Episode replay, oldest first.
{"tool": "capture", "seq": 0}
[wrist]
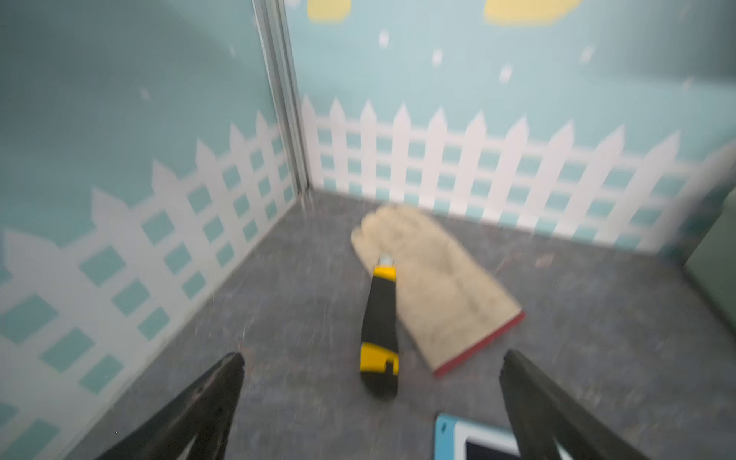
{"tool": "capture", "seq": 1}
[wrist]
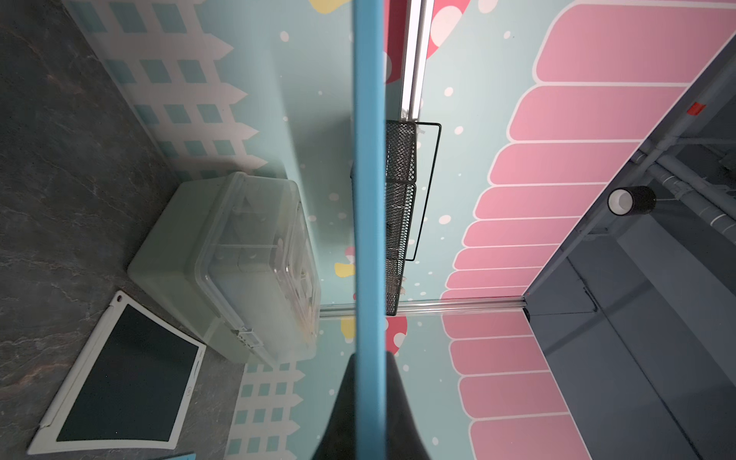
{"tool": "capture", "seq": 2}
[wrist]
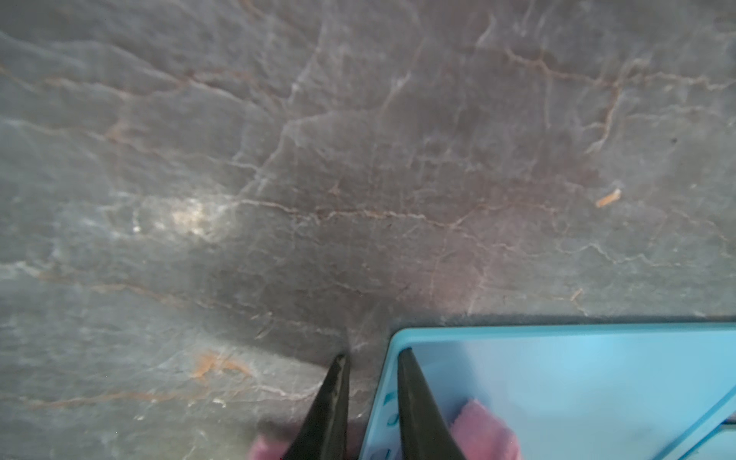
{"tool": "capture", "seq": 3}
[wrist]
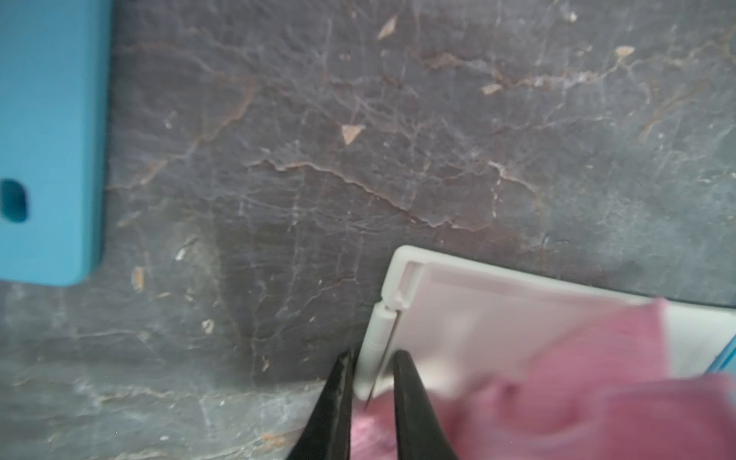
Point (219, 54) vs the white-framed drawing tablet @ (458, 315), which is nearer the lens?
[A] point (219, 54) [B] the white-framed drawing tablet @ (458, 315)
[A] point (219, 54)
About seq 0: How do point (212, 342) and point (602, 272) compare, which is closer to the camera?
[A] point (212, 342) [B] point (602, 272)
[A] point (212, 342)
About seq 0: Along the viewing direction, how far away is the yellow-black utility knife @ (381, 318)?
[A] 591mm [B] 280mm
[B] 280mm
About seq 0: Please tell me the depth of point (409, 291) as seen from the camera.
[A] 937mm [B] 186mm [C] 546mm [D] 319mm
[D] 319mm
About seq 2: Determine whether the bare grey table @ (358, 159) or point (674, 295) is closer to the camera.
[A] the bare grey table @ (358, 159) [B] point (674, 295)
[A] the bare grey table @ (358, 159)
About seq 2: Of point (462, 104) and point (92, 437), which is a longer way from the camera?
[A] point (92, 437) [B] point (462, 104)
[A] point (92, 437)
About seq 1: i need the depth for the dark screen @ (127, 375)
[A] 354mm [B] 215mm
[A] 354mm
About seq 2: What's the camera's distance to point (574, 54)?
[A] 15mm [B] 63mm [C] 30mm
[B] 63mm
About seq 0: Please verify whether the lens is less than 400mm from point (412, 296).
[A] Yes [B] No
[A] Yes
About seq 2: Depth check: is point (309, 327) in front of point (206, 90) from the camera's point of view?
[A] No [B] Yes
[A] No
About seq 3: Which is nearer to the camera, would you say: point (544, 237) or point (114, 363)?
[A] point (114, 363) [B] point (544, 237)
[A] point (114, 363)
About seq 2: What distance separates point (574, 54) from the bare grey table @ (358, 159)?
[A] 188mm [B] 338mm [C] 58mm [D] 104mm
[C] 58mm
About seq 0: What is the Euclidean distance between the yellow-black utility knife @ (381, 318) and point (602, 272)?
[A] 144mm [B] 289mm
[B] 289mm
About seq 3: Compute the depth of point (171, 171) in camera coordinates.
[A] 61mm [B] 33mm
[A] 61mm
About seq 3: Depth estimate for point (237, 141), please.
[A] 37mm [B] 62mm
[B] 62mm
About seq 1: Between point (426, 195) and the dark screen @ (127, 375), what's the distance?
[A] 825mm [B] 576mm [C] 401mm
[B] 576mm
